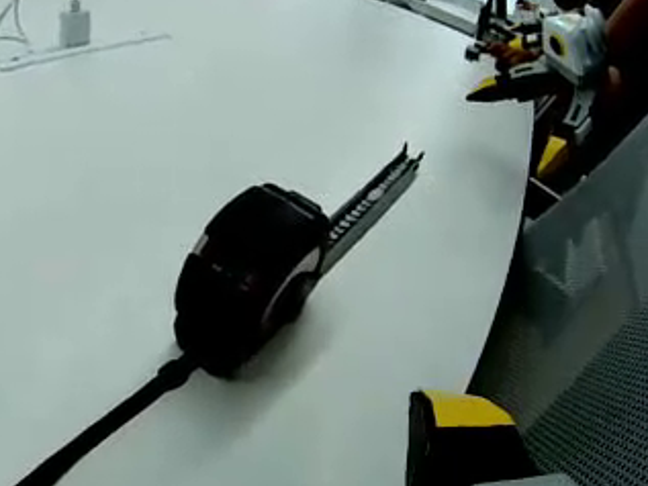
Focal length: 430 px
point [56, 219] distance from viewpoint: 24.7 cm.
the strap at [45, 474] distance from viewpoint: 14.1 cm.
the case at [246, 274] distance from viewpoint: 18.3 cm.
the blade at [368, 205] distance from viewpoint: 36.8 cm.
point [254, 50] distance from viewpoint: 62.6 cm.
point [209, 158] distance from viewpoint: 35.6 cm.
